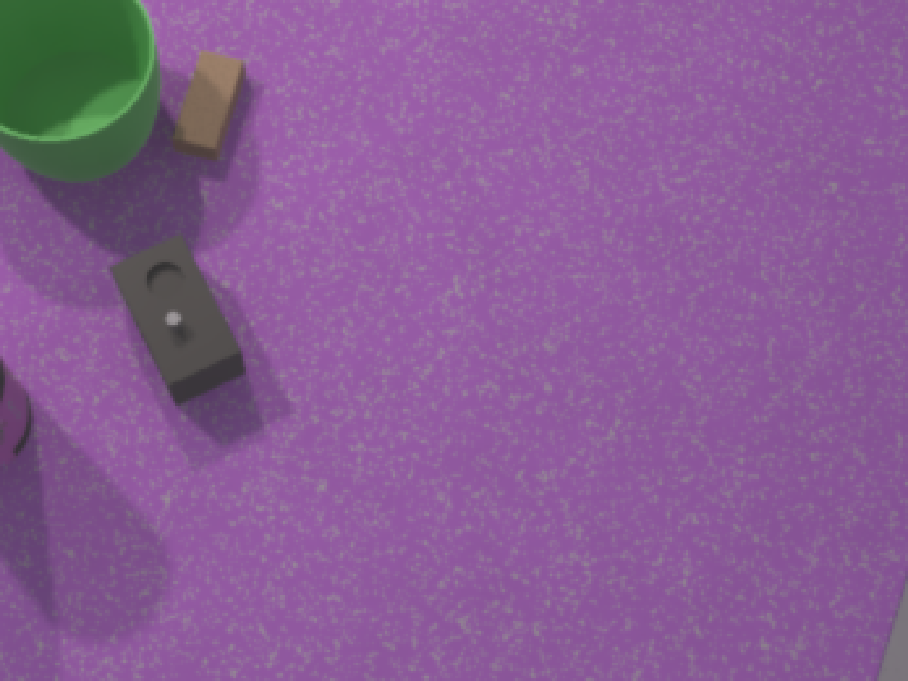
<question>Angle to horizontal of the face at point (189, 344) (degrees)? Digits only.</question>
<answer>1</answer>
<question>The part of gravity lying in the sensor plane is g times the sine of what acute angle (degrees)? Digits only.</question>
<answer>20</answer>
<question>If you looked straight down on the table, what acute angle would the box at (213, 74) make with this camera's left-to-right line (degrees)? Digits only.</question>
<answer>76</answer>
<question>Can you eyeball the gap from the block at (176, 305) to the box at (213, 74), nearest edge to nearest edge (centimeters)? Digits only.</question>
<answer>6.3</answer>
